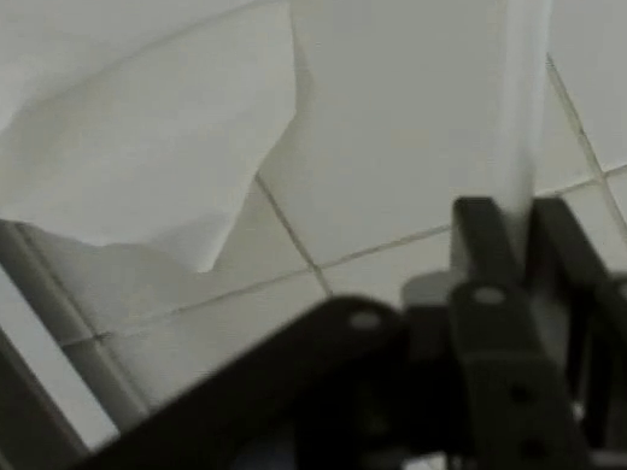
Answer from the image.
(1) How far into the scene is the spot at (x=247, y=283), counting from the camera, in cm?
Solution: ~35.1 centimetres
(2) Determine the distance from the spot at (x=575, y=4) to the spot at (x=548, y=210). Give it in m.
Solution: ~0.123 metres
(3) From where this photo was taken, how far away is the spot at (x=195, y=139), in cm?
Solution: ~30.3 centimetres
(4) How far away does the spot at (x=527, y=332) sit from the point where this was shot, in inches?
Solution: ~4.6 inches
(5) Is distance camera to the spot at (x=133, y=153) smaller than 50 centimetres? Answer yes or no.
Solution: Yes
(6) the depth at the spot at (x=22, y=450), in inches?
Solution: ~13.8 inches
